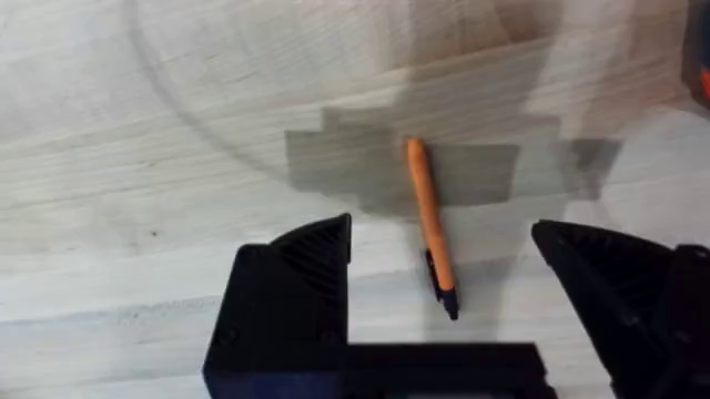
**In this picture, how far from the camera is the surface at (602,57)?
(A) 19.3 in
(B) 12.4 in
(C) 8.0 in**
(C) 8.0 in

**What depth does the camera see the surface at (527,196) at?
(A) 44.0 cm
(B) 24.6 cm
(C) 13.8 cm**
(B) 24.6 cm

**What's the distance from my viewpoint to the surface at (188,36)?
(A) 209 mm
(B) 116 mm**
(A) 209 mm

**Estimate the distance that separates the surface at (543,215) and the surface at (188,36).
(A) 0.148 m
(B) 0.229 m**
(B) 0.229 m

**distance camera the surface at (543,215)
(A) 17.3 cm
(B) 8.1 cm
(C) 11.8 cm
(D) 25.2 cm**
(D) 25.2 cm

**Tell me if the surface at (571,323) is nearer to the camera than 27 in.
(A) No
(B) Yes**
(B) Yes

